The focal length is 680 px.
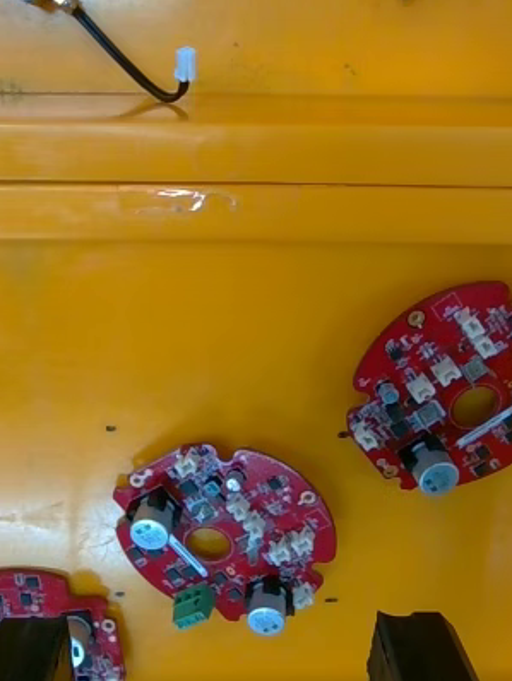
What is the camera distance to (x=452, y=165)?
17.5 cm

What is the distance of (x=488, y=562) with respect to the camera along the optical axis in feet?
1.008

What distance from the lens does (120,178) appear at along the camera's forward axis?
17.2cm

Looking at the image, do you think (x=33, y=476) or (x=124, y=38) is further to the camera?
(x=33, y=476)

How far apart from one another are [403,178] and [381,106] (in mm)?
57

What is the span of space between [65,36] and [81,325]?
0.102 meters

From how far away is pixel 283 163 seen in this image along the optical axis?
17.2 cm

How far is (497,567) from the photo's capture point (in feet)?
1.012

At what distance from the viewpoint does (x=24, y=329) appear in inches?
9.96

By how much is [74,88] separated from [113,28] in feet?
0.078

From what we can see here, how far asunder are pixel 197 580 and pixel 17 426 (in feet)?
0.337

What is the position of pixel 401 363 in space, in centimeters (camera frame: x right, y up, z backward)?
(5.3, -0.8, -25.1)

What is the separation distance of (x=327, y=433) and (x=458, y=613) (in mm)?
117

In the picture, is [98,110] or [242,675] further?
[242,675]

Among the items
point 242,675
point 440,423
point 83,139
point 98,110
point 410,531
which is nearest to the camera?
point 83,139

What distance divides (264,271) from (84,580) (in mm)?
163

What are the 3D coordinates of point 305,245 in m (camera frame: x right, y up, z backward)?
(0.018, 0.035, -0.246)

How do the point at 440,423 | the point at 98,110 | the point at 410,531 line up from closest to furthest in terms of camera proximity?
the point at 98,110 < the point at 440,423 < the point at 410,531

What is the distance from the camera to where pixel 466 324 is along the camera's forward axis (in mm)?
246

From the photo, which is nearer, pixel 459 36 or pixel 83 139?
pixel 83 139

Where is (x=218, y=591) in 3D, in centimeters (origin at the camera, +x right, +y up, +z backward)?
(-1.7, -11.0, -29.7)

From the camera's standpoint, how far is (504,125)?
17.7cm

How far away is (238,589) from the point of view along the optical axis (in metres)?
0.295
